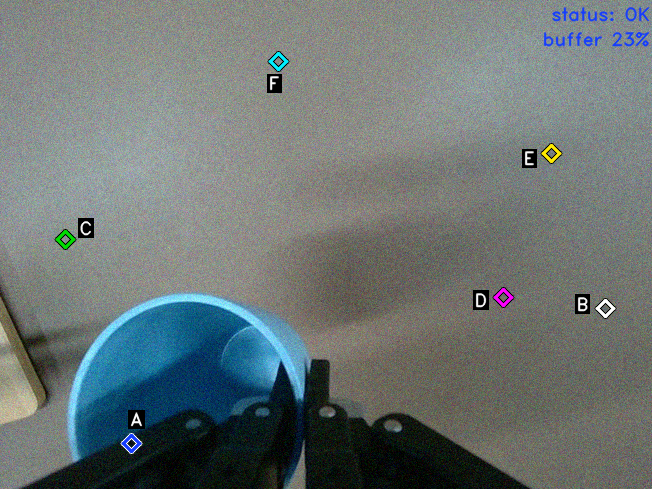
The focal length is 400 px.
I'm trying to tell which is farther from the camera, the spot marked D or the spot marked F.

I'd go with the spot marked D.

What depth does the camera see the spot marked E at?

Roughly 359 mm from the viewpoint.

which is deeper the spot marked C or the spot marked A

The spot marked C is further.

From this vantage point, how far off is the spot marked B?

Maybe 398 mm.

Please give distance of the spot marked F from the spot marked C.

Close to 229 mm.

